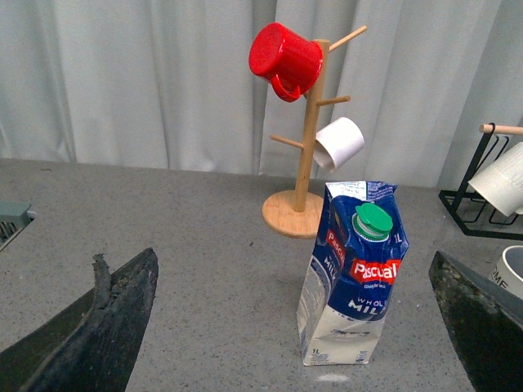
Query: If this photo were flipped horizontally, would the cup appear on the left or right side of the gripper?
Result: left
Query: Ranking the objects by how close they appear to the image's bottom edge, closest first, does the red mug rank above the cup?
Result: no
